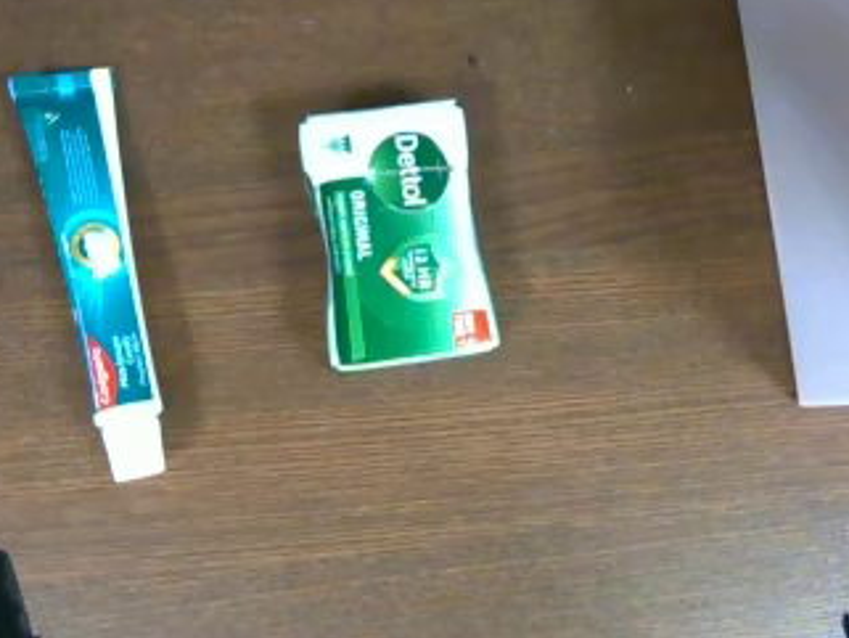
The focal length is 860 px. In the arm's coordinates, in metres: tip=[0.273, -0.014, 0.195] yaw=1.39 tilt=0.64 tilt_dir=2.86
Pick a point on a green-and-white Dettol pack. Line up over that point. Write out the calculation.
Green-and-white Dettol pack: pixel (384, 157)
Spot straight below the gripper: (399, 496)
Gap right in the picture ~ -0.008 m
Gap up in the picture ~ 0.111 m
Picture right, in the arm's axes = (cos(yaw), sin(yaw)) = (cos(1.39), sin(1.39)) = (0.180, 0.984)
Picture up, in the arm's axes = (-sin(yaw), cos(yaw)) = (-0.984, 0.180)
Move = gap right * picture right + gap up * picture up = -0.008 * (0.180, 0.984) + 0.111 * (-0.984, 0.180) = (-0.111, 0.012) m
Target = tip + move = (0.273, -0.014) + (-0.111, 0.012) = (0.162, -0.002) m
Length of the move = sqrt((-0.111)**2 + 0.012**2) = 0.112 m
Lined up before moving (within 0.02 m)? 0.112 >= 0.02, so no
